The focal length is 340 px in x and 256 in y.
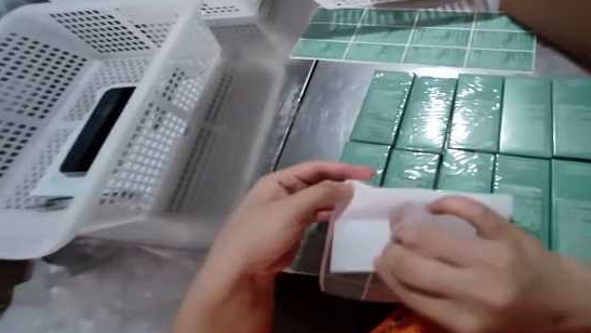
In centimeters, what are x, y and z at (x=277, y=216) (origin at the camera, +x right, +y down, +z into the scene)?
(-0.8, 4.0, 24.8)

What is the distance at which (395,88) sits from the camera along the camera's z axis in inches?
14.52

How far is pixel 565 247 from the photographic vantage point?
0.841 feet

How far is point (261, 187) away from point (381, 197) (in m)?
0.087

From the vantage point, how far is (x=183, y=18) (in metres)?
0.434

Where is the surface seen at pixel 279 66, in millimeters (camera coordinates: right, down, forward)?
(-31, -234, 609)

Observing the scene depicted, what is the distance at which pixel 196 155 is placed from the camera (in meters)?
0.537

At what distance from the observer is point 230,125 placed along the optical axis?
1.853 ft

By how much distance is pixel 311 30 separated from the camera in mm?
502

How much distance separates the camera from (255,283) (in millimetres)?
276

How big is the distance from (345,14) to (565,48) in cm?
32.5

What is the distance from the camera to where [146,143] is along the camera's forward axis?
18.02 inches

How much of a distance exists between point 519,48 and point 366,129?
0.247 meters

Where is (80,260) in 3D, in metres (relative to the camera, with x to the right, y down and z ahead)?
(-0.405, 0.229, 0.945)

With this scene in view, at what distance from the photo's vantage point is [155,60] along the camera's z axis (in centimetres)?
42.0
